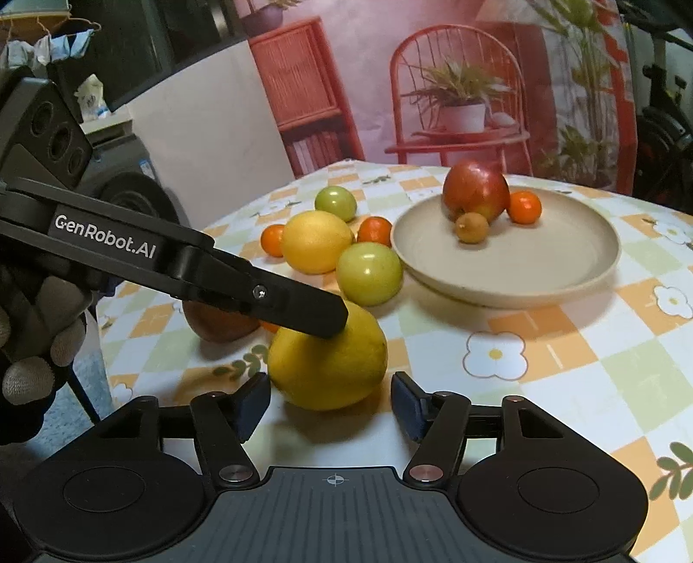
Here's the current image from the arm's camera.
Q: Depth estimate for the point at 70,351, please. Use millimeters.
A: ~115 mm
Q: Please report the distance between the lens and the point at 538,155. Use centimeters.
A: ~78 cm
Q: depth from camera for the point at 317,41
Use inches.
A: ~26 in
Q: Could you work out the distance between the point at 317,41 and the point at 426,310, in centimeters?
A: ~83 cm
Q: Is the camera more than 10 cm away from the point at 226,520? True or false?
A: false
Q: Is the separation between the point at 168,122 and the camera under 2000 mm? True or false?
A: true
